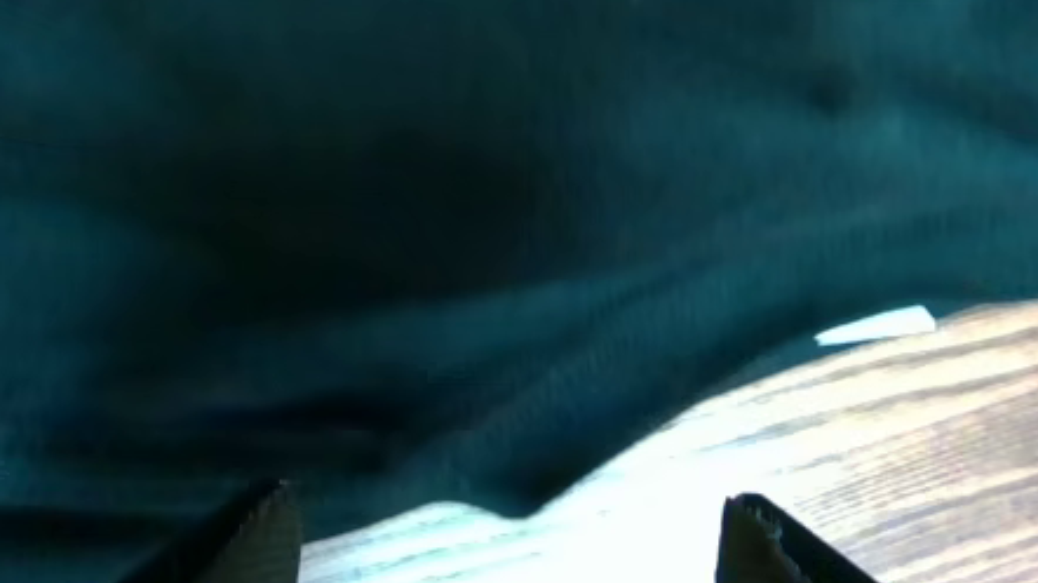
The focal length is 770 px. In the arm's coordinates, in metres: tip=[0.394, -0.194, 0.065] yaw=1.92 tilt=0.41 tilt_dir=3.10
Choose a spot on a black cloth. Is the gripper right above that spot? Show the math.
Black cloth: at (348, 153)
Going straight down, the gripper lands at: (455, 383)
Error right in the picture ≈ -0.023 m
Error up in the picture ≈ 0.049 m
Picture right, in the arm's axes = (cos(yaw), sin(yaw)) = (cos(1.92), sin(1.92)) = (-0.342, 0.940)
Picture up, in the arm's axes = (-sin(yaw), cos(yaw)) = (-0.940, -0.342)
Move = error right × picture right + error up × picture up = -0.023 × (-0.342, 0.940) + 0.049 × (-0.940, -0.342) = (-0.038, -0.038) m
Target = tip + move = (0.394, -0.194) + (-0.038, -0.038) = (0.356, -0.232) m
Length of the move = √((-0.038)² + (-0.038)²) = 0.054 m
Lined up (within 0.02 m)? 0.054 ≥ 0.02, so no
